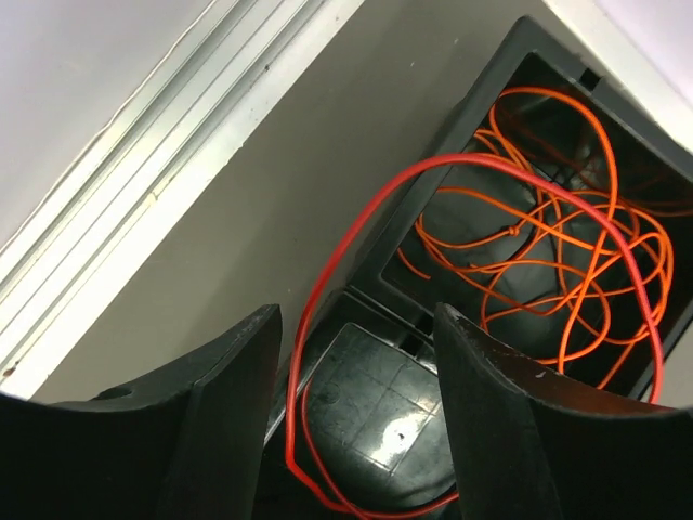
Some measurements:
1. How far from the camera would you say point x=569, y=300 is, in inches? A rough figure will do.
Around 9 inches.
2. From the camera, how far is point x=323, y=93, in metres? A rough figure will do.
It's about 0.22 metres away.
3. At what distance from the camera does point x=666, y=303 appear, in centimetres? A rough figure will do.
The depth is 22 centimetres.
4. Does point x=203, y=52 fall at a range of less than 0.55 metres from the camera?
yes
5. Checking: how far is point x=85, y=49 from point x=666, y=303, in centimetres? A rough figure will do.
They're about 32 centimetres apart.
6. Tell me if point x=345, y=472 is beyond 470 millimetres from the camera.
no
